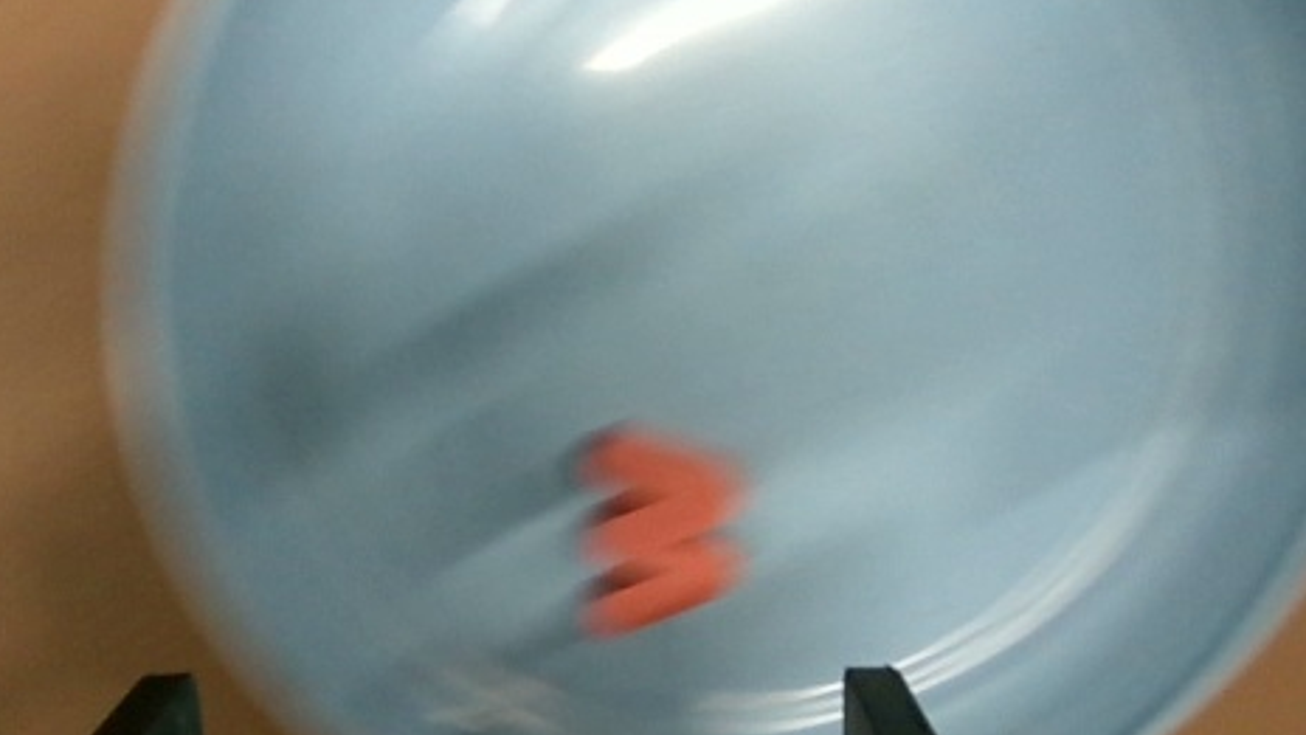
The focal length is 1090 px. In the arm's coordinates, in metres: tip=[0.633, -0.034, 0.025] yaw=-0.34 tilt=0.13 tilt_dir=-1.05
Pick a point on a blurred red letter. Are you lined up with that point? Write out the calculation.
Blurred red letter: at (657, 533)
Where the gripper would land: (519, 609)
Error right in the picture ~ 0.023 m
Error up in the picture ~ 0.013 m
Picture right, in the arm's axes = (cos(yaw), sin(yaw)) = (cos(-0.34), sin(-0.34)) = (0.943, -0.333)
Picture up, in the arm's axes = (-sin(yaw), cos(yaw)) = (0.333, 0.943)
Move = error right * picture right + error up * picture up = 0.023 * (0.943, -0.333) + 0.013 * (0.333, 0.943) = (0.026, 0.005) m
Target = tip + move = (0.633, -0.034) + (0.026, 0.005) = (0.659, -0.029) m
Distance to move = sqrt(0.026**2 + 0.005**2) = 0.026 m
Lined up (within 0.02 m)? 0.026 >= 0.02, so no
